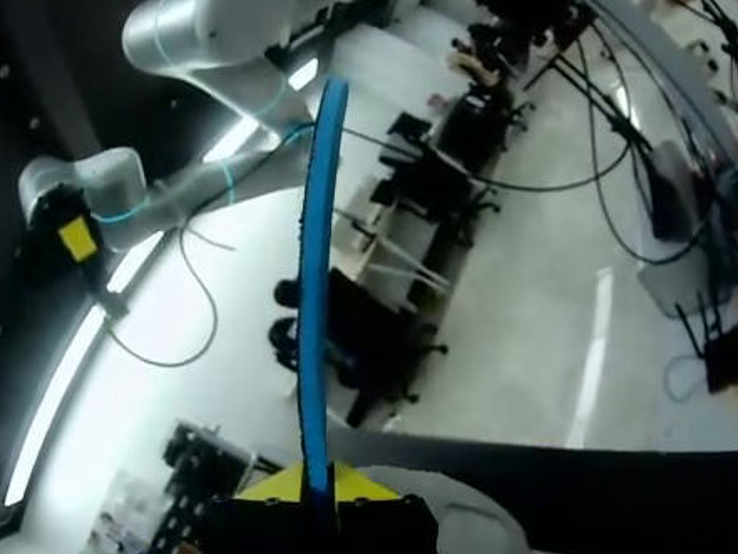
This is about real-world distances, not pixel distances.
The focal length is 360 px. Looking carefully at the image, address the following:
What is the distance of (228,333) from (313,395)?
3.052m

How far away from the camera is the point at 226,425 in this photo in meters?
2.562

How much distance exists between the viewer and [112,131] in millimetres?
2350

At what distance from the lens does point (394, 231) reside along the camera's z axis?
348.1 centimetres

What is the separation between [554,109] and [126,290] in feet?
13.909

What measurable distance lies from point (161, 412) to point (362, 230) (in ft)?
7.948

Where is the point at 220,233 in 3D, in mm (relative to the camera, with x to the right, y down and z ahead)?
(-1406, -450, 3170)

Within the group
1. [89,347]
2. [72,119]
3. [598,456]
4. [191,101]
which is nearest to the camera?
[598,456]

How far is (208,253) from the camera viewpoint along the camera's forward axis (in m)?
3.071

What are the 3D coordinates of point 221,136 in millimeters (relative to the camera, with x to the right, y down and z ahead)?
(-1362, -1417, 3041)

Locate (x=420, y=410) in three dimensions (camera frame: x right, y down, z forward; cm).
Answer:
(34.3, 82.6, 209.4)

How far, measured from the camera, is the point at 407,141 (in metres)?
2.610

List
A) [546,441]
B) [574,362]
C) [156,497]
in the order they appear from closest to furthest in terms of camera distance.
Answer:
[546,441]
[574,362]
[156,497]

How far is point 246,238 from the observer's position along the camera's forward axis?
3238 millimetres

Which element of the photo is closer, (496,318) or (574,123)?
(496,318)

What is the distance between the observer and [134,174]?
1.560 ft

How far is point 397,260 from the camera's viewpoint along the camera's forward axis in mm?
3247

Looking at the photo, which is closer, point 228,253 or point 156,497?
point 156,497

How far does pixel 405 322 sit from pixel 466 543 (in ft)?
10.422

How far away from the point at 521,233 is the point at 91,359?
3.663m

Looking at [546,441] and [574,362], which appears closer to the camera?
[546,441]

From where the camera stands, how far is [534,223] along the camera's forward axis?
2112mm

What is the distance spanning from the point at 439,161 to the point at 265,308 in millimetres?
1972
